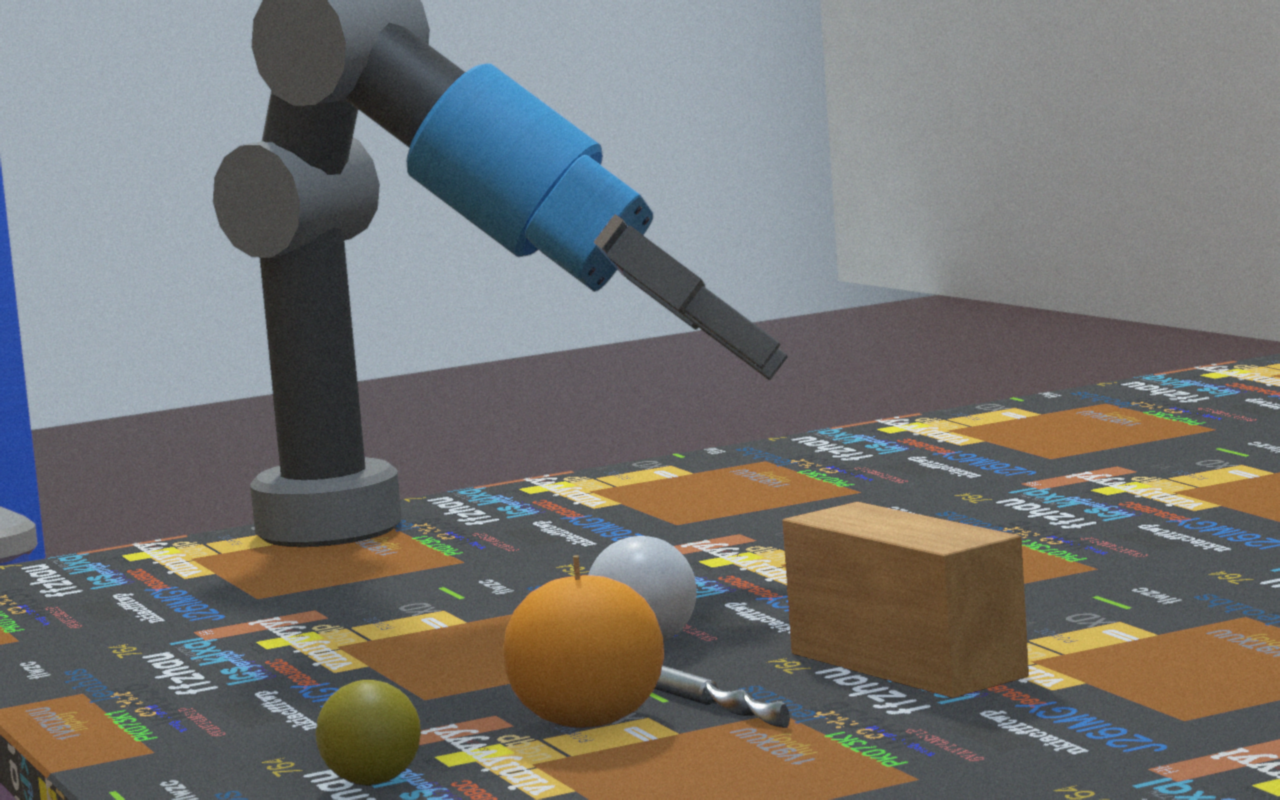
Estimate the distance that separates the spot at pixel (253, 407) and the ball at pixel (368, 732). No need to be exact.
approx. 4.8 m
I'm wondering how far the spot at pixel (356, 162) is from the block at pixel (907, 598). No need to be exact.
approx. 0.5 m
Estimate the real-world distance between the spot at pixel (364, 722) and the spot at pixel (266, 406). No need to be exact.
approx. 4.8 m
